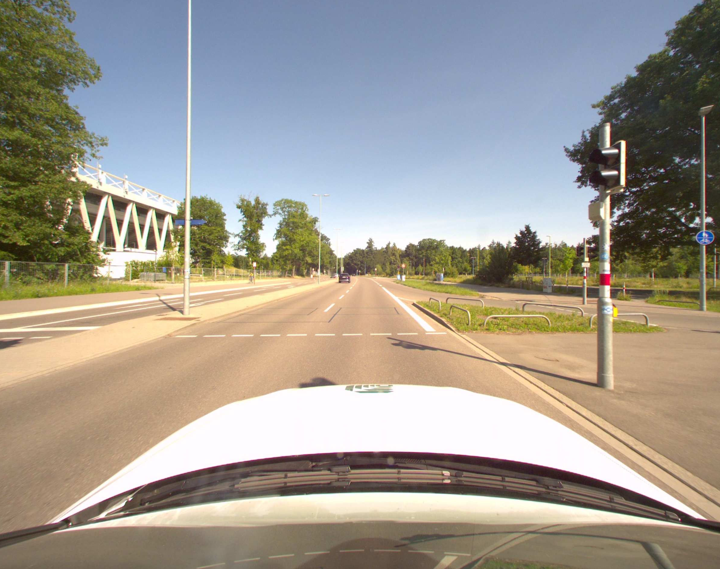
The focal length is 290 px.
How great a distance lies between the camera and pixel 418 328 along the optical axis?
8.15 metres

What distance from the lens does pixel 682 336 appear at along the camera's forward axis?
6.90 meters

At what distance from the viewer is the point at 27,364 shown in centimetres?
523

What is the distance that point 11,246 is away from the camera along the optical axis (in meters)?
20.4

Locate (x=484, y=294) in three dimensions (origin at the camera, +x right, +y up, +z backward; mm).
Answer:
(9242, -723, -21581)

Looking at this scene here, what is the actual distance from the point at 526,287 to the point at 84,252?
3875cm

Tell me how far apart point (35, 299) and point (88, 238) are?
1094 centimetres

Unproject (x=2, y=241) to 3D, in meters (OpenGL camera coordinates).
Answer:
(-24.01, 2.87, -19.99)

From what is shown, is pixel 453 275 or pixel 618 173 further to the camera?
pixel 453 275

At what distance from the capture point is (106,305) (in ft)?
51.3

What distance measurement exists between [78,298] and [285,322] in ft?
54.0

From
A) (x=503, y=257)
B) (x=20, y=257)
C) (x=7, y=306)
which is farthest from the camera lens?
(x=503, y=257)

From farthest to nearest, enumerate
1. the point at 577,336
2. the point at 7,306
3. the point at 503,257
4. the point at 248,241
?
1. the point at 248,241
2. the point at 503,257
3. the point at 7,306
4. the point at 577,336

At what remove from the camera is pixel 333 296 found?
19637 mm

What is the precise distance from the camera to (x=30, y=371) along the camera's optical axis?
4961mm

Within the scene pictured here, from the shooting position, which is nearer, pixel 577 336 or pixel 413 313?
pixel 577 336

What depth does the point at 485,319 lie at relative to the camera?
8.76 metres

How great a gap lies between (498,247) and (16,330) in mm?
35715

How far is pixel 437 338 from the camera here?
6.87 meters

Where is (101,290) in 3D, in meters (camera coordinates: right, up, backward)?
(-18.67, -0.39, -21.52)

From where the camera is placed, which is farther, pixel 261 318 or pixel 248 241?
pixel 248 241

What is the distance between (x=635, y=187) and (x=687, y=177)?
30.7 feet

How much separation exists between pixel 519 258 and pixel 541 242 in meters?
2.52
